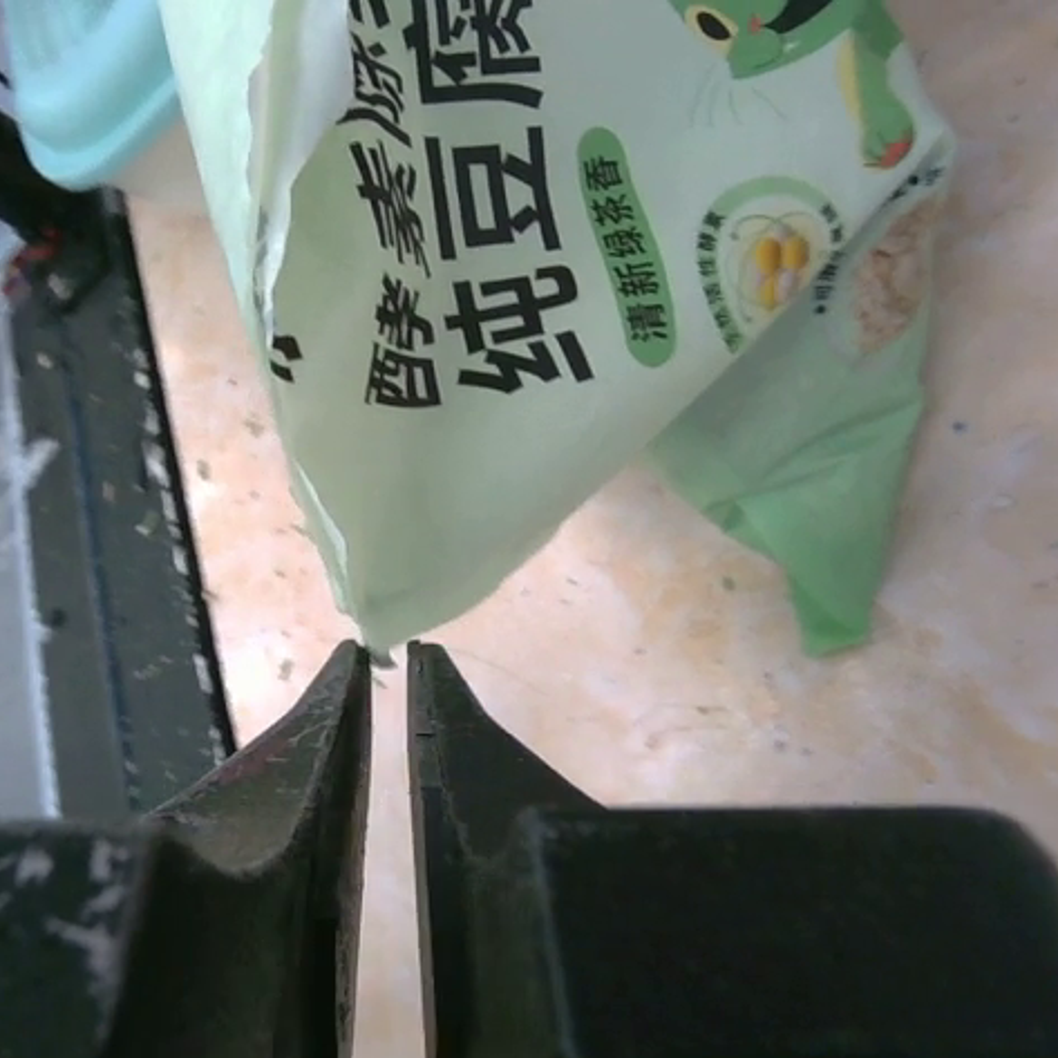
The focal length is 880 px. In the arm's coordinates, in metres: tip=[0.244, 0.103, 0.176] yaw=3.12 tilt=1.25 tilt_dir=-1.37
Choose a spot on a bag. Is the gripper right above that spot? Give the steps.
Bag: pixel (537, 235)
Where the gripper would land: (689, 738)
Offset right in the image ≈ 0.022 m (measured in the arm's xy plane; from this camera angle, the point appears left of the landing spot)
Offset up in the image ≈ 0.087 m
Image right, in the arm's axes = (cos(yaw), sin(yaw)) = (cos(3.12), sin(3.12)) = (-1.000, 0.022)
Image up, in the arm's axes = (-sin(yaw), cos(yaw)) = (-0.022, -1.000)
Move = offset right * image right + offset up * image up = 0.022 * (-1.000, 0.022) + 0.087 * (-0.022, -1.000) = (-0.024, -0.087) m
New position = tip + move = (0.244, 0.103) + (-0.024, -0.087) = (0.220, 0.016) m
Distance to move = sqrt((-0.024)^2 + (-0.087)^2) = 0.090 m
Lined up (within 0.02 m)? 0.090 >= 0.02, so no
